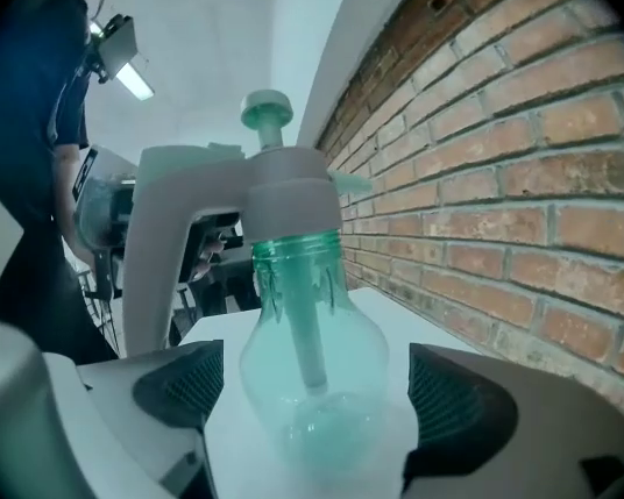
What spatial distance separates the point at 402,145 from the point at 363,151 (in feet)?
0.602

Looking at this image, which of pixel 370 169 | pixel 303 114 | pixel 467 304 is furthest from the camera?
pixel 303 114

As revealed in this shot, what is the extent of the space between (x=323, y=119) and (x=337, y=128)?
69 mm

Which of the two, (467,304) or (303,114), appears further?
(303,114)

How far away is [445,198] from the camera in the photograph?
27.2 cm

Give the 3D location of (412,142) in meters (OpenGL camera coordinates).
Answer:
(0.213, 0.232, -0.319)

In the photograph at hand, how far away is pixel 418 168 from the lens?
320 millimetres

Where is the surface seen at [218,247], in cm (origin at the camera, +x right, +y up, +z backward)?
(-9.6, 0.3, -16.8)

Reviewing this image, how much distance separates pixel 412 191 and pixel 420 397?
1.293 ft

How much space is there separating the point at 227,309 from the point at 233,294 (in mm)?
108

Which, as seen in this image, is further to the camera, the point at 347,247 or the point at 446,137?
the point at 347,247

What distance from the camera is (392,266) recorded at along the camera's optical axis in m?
0.461

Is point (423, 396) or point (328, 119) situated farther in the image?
point (328, 119)

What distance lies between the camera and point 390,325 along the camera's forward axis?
1.180 ft

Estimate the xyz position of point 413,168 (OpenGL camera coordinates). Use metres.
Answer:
(0.218, 0.178, -0.333)

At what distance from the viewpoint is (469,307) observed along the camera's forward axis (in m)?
0.236

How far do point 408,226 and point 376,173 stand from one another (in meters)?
0.190

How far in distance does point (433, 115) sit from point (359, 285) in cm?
60.4

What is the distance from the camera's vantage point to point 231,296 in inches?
41.84

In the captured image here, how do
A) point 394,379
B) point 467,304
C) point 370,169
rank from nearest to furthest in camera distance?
1. point 394,379
2. point 467,304
3. point 370,169

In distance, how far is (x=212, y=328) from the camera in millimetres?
430

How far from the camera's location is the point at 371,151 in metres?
0.472

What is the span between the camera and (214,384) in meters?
0.064
